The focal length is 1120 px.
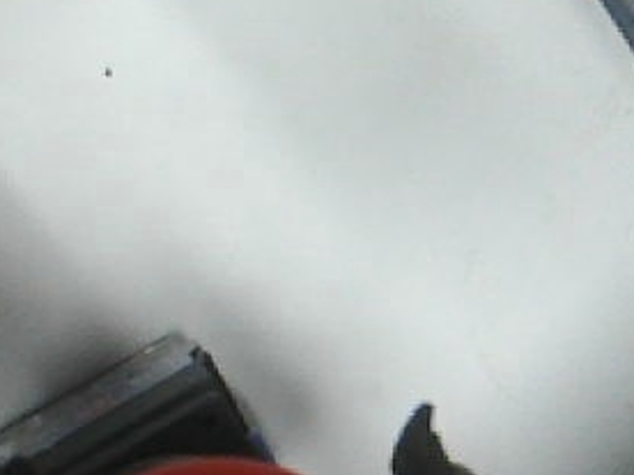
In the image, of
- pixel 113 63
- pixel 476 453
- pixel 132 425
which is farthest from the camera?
pixel 476 453

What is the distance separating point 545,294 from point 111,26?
0.277 ft

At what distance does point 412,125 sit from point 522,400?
50 mm

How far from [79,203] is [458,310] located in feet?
0.214

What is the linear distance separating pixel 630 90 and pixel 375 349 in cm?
6.1

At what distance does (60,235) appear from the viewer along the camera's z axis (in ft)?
0.559

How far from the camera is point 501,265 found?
0.191 meters

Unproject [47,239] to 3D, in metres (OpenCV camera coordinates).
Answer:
(-0.041, 0.000, 0.170)

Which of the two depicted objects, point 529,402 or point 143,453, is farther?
point 529,402

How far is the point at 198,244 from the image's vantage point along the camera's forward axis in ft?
0.579

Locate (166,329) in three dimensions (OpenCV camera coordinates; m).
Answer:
(-0.024, 0.014, 0.176)

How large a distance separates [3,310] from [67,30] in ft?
0.143

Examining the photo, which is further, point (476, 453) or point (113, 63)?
point (476, 453)

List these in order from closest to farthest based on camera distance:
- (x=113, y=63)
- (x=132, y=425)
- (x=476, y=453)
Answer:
(x=132, y=425) < (x=113, y=63) < (x=476, y=453)

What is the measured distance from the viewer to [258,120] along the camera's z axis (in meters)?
0.178

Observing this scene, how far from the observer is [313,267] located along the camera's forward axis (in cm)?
18.2

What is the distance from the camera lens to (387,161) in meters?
0.184

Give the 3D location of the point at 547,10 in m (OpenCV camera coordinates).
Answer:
(0.037, -0.037, 0.190)

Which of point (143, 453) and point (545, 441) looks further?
point (545, 441)

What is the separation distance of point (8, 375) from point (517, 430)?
0.086m

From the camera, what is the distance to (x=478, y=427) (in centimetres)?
19.2

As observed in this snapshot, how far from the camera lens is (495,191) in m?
0.190

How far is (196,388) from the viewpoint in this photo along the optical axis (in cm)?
14.3
